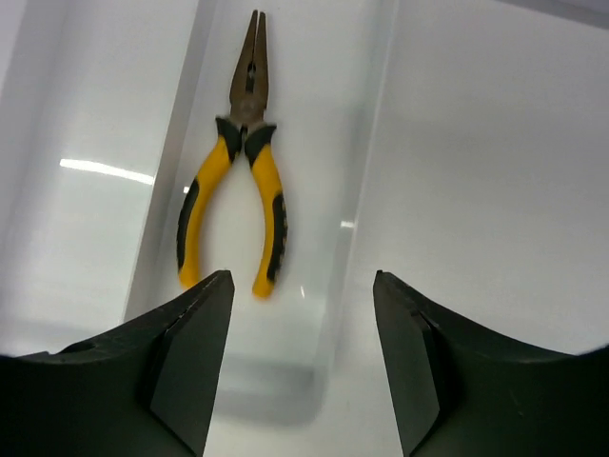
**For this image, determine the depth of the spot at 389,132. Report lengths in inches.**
9.3

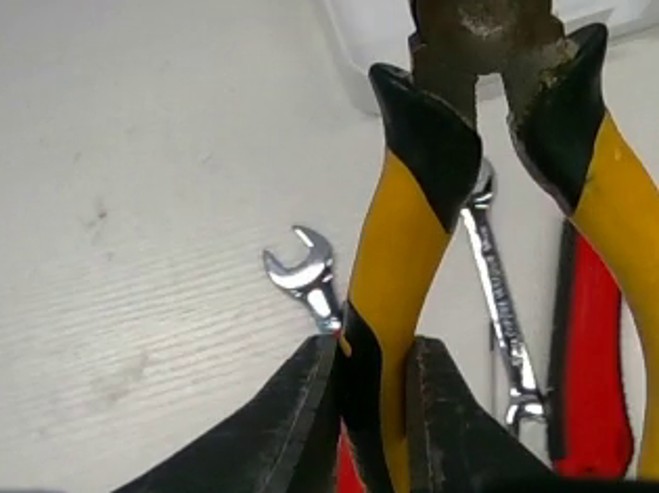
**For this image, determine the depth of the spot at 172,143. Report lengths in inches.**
16.7

